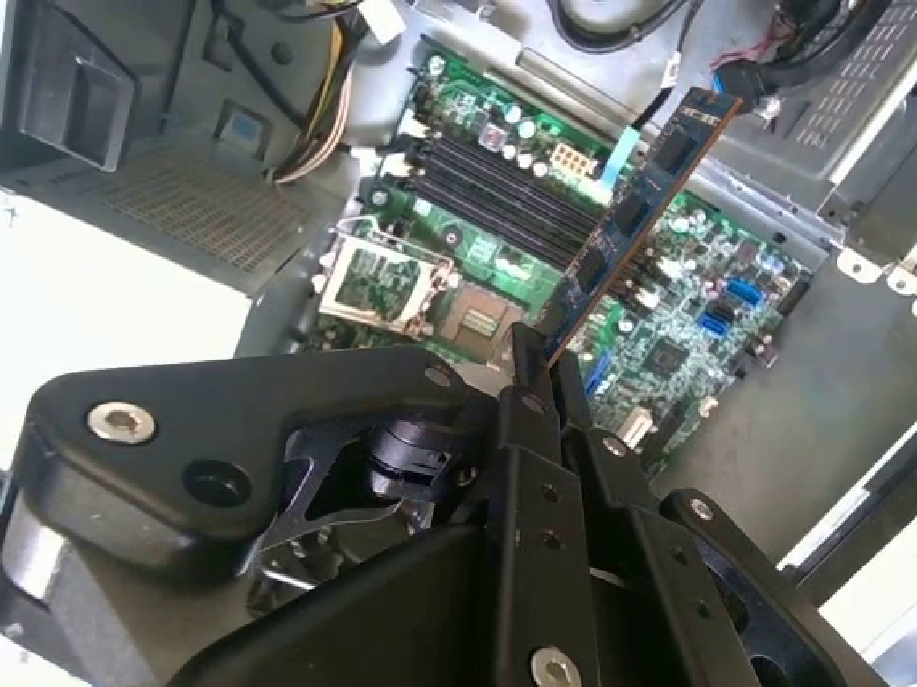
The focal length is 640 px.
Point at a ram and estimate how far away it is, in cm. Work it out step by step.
Location: (645, 193)
Edge pixels: (544, 333), (717, 95)
Span in the image = sqrt((717 - 544)^2 + (333 - 95)^2) = 294 px
Real span: about 6.5 cm
Distance from the camera = focal length * real span / span in the image = 640 * 6.5 / 294 = 14.1 cm
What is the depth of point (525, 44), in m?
0.319
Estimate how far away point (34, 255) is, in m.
0.208
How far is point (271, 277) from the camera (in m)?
0.237
